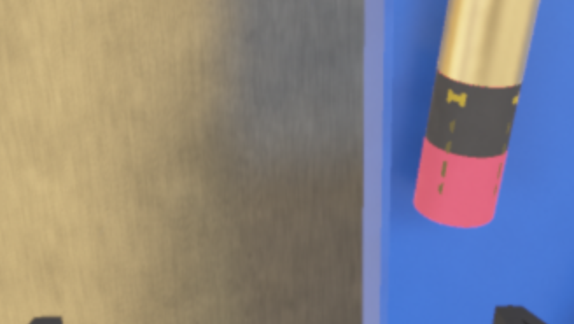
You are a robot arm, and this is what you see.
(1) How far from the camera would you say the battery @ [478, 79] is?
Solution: 225 mm
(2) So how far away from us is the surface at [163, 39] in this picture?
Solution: 904 mm
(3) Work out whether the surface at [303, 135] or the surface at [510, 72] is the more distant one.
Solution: The surface at [303, 135]
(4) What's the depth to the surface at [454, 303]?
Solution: 279 mm
